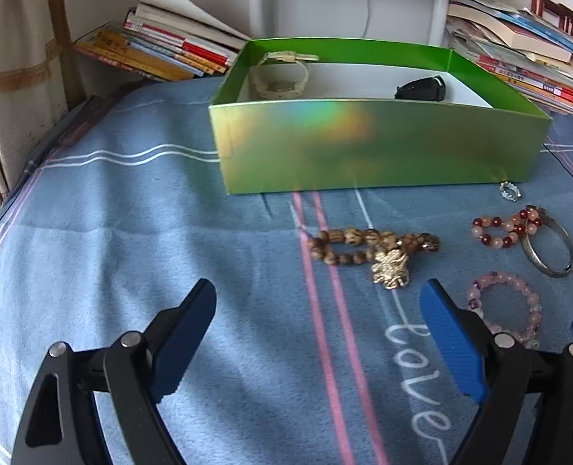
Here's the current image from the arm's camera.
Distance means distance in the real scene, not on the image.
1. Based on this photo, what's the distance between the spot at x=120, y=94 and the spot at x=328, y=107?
16.2 inches
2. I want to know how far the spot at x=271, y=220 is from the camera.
7.6 inches
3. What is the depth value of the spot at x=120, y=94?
15.1 inches
